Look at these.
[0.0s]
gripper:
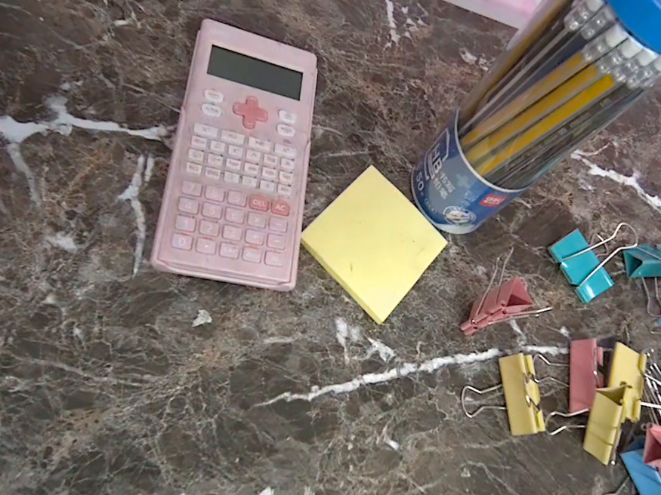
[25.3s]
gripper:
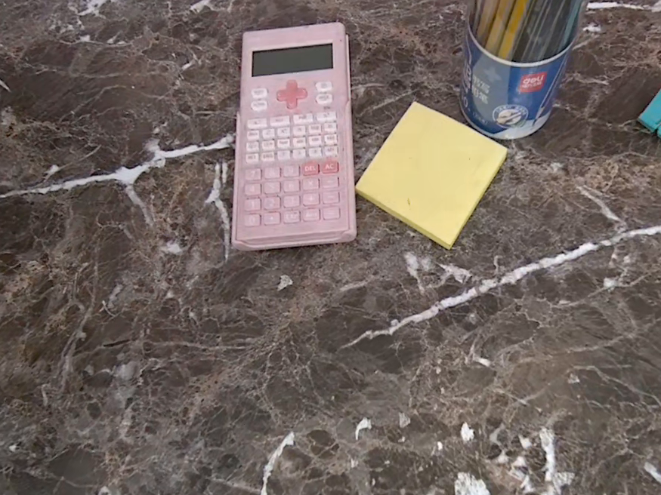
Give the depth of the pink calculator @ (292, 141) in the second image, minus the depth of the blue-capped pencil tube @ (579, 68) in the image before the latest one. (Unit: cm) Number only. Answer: 11.5
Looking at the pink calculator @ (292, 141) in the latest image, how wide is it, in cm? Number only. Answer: 8.1
